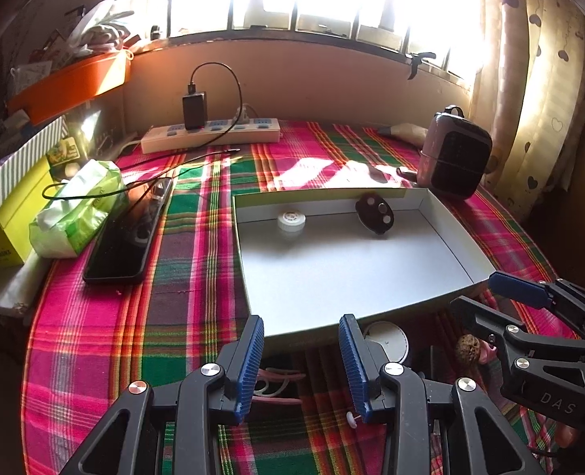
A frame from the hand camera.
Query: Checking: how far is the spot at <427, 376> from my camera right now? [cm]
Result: 13.0
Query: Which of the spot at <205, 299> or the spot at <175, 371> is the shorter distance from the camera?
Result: spot at <175, 371>
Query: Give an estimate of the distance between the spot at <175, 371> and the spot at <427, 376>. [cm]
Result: 17.5
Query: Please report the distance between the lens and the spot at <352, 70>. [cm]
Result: 48.1
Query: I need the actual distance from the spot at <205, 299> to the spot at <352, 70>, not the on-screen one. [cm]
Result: 57.1
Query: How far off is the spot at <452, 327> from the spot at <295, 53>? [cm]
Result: 57.6
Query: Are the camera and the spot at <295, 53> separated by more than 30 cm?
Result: Yes.
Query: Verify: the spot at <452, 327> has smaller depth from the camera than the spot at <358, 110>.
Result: Yes.
